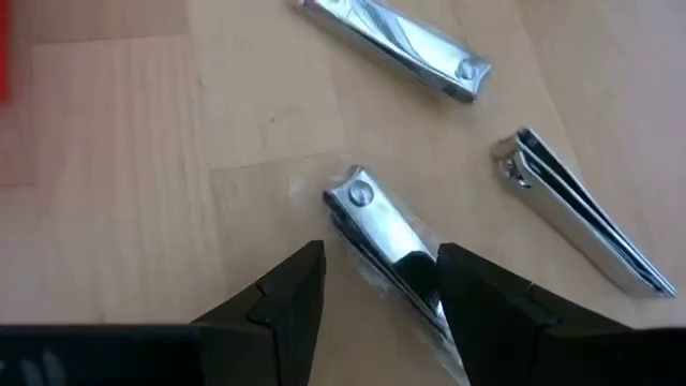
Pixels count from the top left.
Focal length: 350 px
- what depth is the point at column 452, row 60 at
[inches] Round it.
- 5 inches
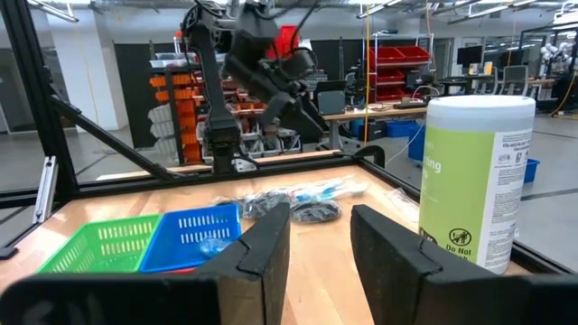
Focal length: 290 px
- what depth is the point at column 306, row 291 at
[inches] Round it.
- 14 inches
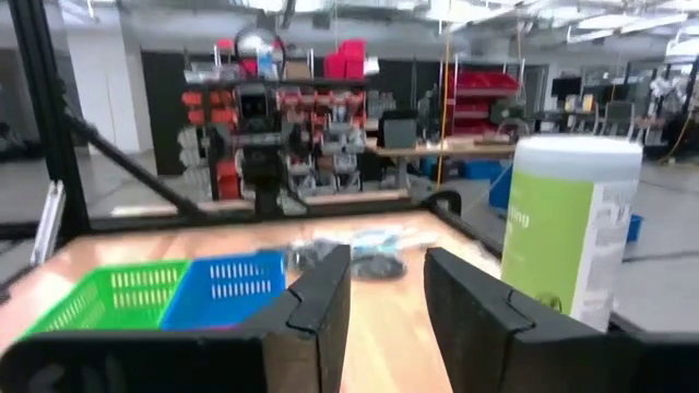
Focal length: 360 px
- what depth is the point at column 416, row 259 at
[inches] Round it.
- 22 inches
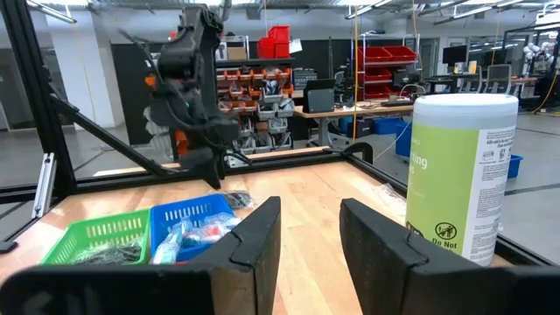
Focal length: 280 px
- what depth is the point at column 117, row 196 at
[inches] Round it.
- 25 inches
